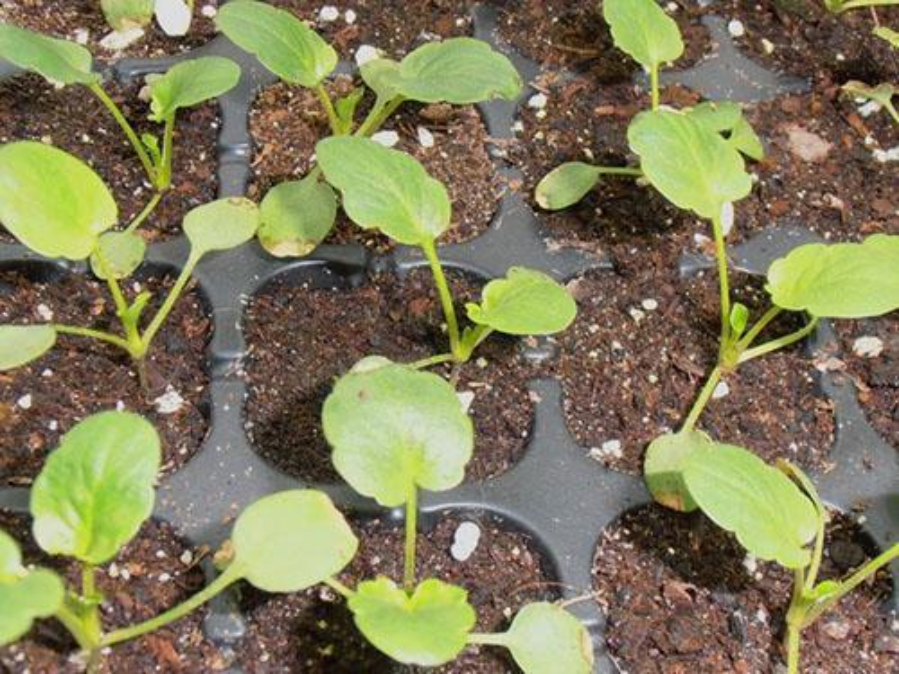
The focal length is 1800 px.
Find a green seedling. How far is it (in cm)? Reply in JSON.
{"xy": [419, 225], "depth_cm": 23.6}
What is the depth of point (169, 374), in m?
0.243
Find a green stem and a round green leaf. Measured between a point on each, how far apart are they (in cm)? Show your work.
Green stem: at (175, 611), depth: about 20.8 cm
Round green leaf: at (396, 432), depth: about 21.2 cm
Gap across the image: about 3.3 cm
Depth gap = 21.2 - 20.8 = 0.4 cm
Total distance = sqrt(gap across the image^2 + depth gap^2) = sqrt(3.3^2 + 0.4^2) = 3.3 cm
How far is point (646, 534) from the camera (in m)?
0.237
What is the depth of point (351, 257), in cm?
25.6
